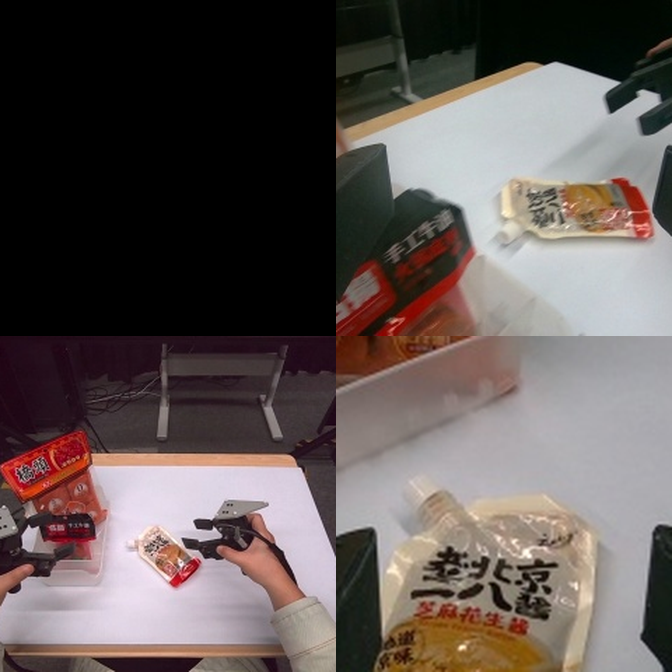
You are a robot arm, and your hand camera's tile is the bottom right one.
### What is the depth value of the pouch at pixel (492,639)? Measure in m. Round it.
That's 0.20 meters.

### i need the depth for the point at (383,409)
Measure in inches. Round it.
Depth: 11 inches.

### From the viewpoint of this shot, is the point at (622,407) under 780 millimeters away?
yes

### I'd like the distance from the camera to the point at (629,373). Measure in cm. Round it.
Roughly 35 centimeters.

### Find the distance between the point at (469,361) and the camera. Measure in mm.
Close to 304 millimeters.

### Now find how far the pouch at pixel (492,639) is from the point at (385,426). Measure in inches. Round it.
Around 6 inches, point to point.

